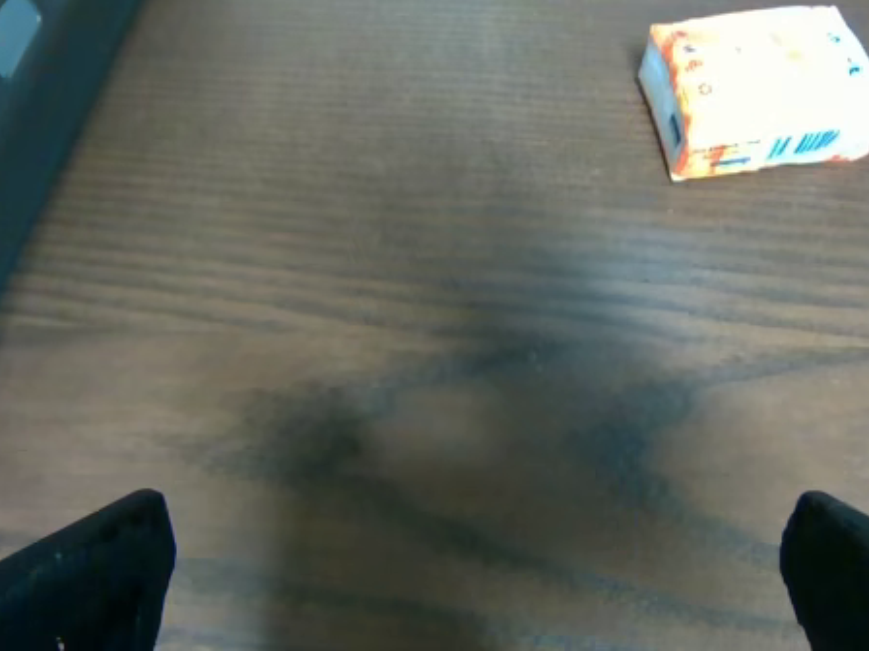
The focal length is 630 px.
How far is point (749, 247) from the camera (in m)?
0.22
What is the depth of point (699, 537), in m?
0.18
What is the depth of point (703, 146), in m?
0.21
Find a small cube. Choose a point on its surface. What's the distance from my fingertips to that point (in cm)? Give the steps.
Where the fingertips would meet: pixel (469, 526), depth ~ 9.5 cm
Small cube: pixel (767, 95), depth ~ 20.8 cm
Forward = object depth - fingertip depth = 20.8 - 9.5 = 11.3 cm
Right of the fingertips ~ 9.8 cm
Down from the fingertips ~ -10.3 cm
Total distance = sqrt(forward**2 + right**2 + down**2) = sqrt(11.3**2 + 9.8**2 + (-10.3)**2) = 18.2 cm
